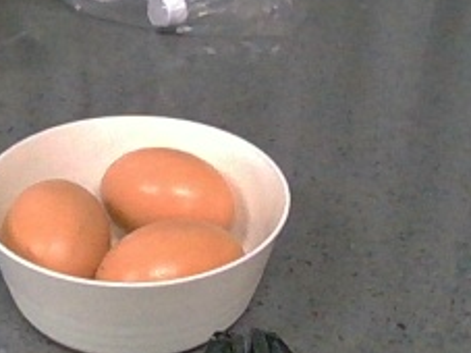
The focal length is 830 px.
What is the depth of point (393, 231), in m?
0.376
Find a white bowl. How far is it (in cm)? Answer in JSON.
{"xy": [121, 320], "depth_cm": 27.9}
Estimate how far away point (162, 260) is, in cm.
28.4
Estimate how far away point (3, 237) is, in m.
0.311
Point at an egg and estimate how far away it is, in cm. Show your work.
Position in the image: (171, 248)
Edge pixels: (101, 261), (234, 238)
Apparent size = sqrt((234 - 101)^2 + (261 - 238)^2) = 135 px
Real size: about 4.9 cm
Distance from the camera = focal length * real size / apparent size = 830 * 4.9 / 135 = 30.1 cm
